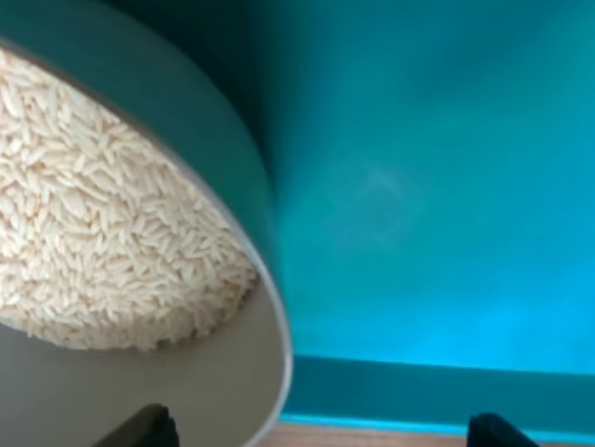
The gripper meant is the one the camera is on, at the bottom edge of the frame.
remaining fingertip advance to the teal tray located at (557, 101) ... 5.1 centimeters.
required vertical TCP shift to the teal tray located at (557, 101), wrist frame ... 4.5 centimeters up.
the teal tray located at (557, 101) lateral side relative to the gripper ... Right.
